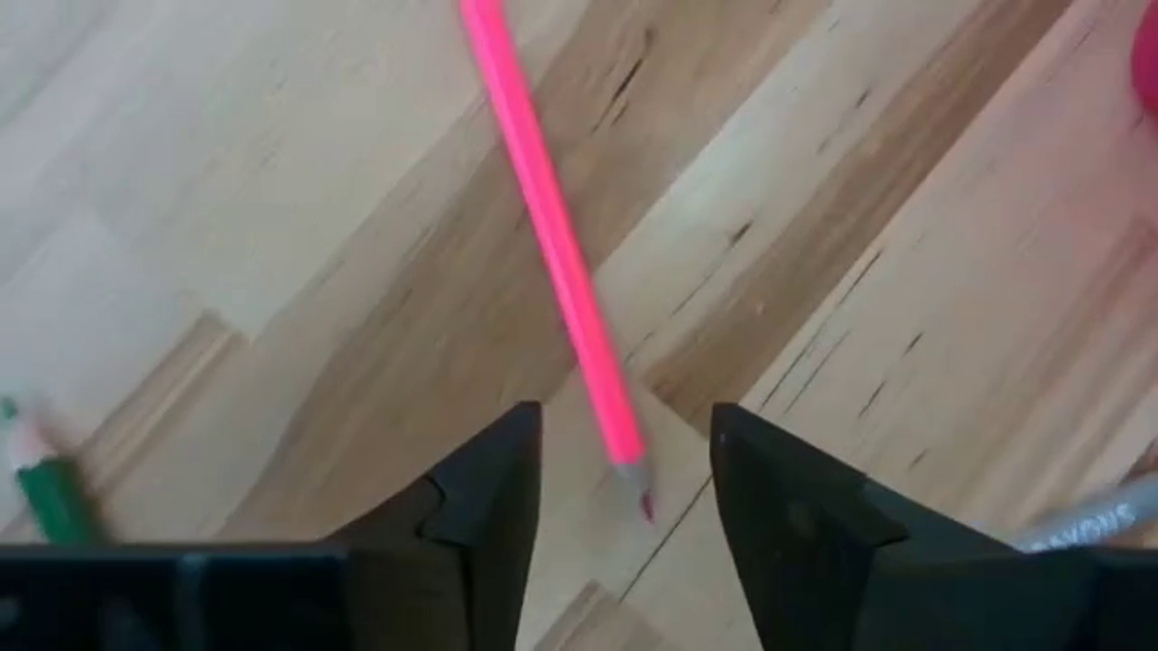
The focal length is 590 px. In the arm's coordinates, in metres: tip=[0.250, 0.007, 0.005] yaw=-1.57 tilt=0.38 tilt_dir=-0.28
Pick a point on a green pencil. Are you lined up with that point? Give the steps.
Green pencil: pixel (44, 489)
Where the gripper would land: (621, 420)
Error right in the picture ≈ -0.113 m
Error up in the picture ≈ -0.012 m
Picture right, in the arm's axes = (cos(yaw), sin(yaw)) = (cos(-1.57), sin(-1.57)) = (0.001, -1.000)
Picture up, in the arm's axes = (-sin(yaw), cos(yaw)) = (1.000, 0.001)
Move = error right * picture right + error up * picture up = -0.113 * (0.001, -1.000) + (-0.012) * (1.000, 0.001) = (-0.012, 0.113) m
Target = tip + move = (0.250, 0.007) + (-0.012, 0.113) = (0.238, 0.120) m
Distance to move = sqrt((-0.012)^2 + 0.113^2) = 0.114 m
Lined up (within 0.02 m)? 0.114 >= 0.02, so no
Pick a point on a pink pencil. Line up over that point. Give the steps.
Pink pencil: pixel (541, 235)
Where the gripper would land: (621, 420)
Error right in the picture ≈ -0.017 m
Error up in the picture ≈ 0.039 m
Picture right, in the arm's axes = (cos(yaw), sin(yaw)) = (cos(-1.57), sin(-1.57)) = (0.001, -1.000)
Picture up, in the arm's axes = (-sin(yaw), cos(yaw)) = (1.000, 0.001)
Move = error right * picture right + error up * picture up = -0.017 * (0.001, -1.000) + 0.039 * (1.000, 0.001) = (0.039, 0.017) m
Target = tip + move = (0.250, 0.007) + (0.039, 0.017) = (0.289, 0.024) m
Distance to move = sqrt(0.039^2 + 0.017^2) = 0.043 m
Lined up before the move (within 0.02 m)? 0.043 >= 0.02, so no
